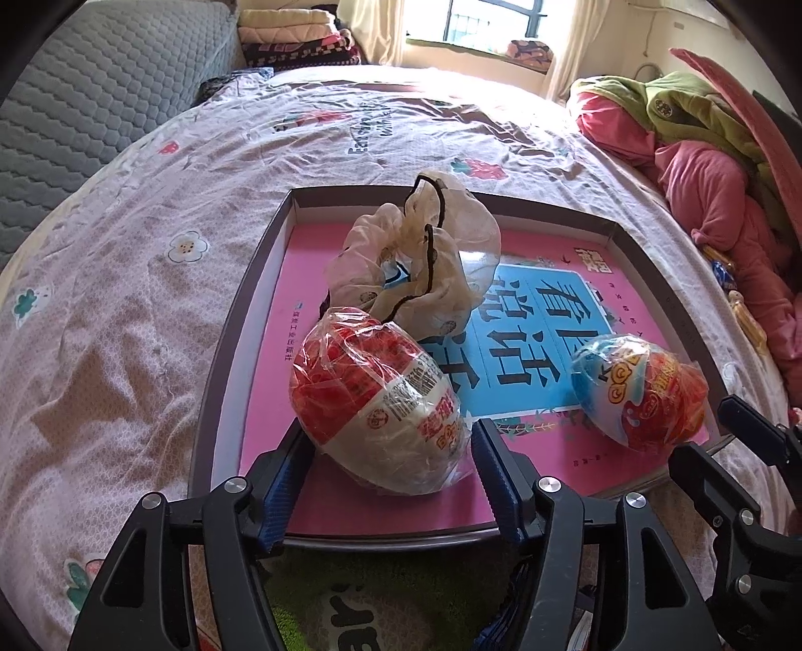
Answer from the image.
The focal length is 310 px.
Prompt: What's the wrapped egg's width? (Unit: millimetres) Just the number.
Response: 46

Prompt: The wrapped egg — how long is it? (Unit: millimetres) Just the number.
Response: 66

